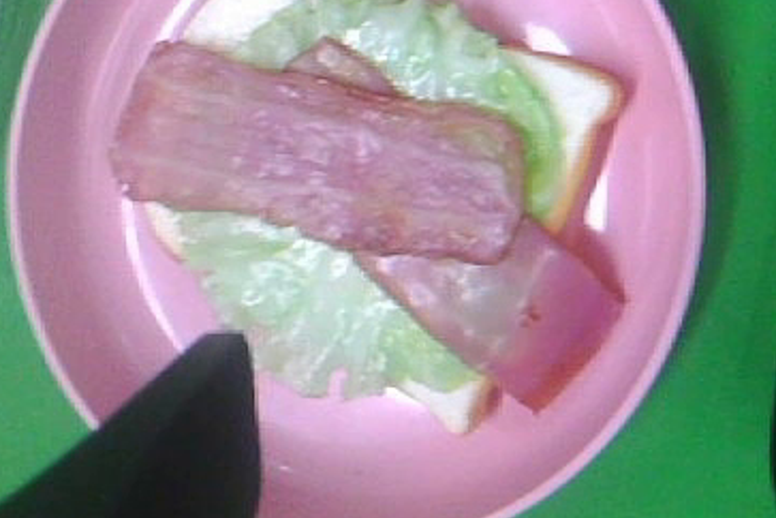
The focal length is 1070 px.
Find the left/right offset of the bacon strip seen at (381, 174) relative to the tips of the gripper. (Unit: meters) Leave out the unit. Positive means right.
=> -0.029
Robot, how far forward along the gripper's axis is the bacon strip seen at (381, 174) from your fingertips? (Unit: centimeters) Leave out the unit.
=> 17.4
